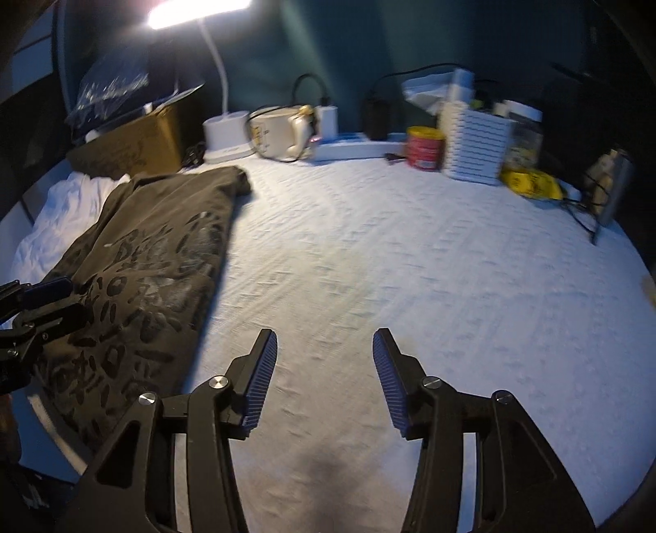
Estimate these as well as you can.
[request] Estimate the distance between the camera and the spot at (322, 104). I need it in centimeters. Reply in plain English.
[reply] Somewhere near 36.5 cm.
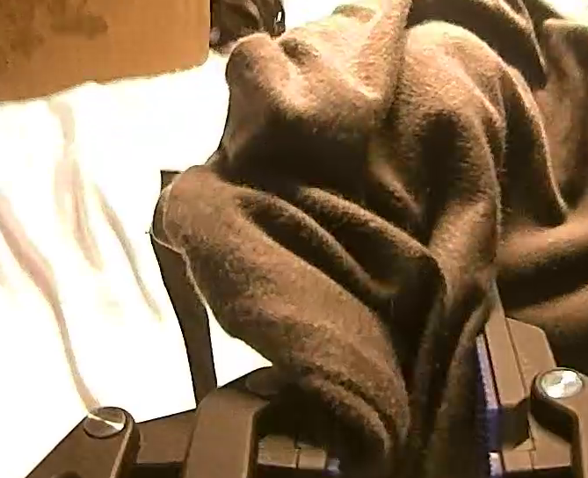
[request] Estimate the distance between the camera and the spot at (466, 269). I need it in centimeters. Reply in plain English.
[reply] Somewhere near 9.7 cm.
